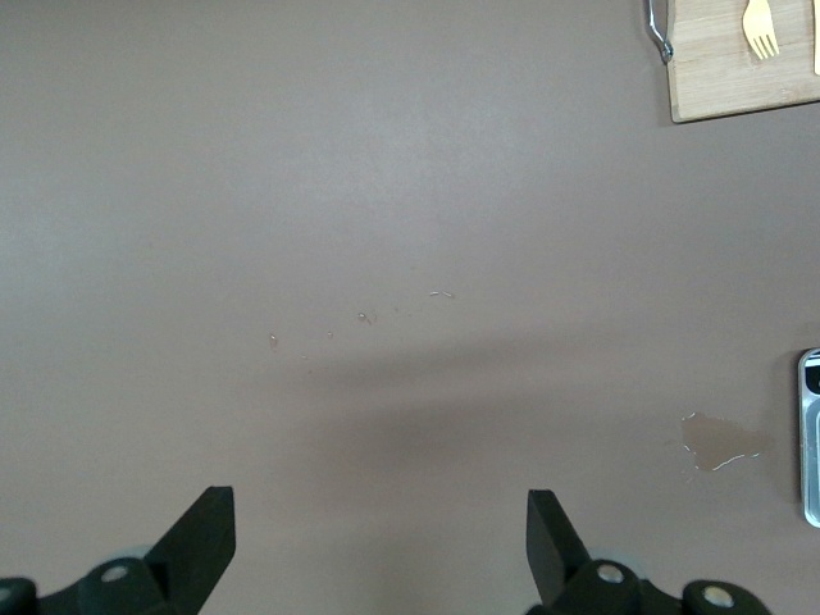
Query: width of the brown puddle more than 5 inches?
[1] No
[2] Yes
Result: 1
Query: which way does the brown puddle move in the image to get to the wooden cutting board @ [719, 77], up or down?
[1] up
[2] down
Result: 1
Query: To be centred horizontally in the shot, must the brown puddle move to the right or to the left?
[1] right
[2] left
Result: 2
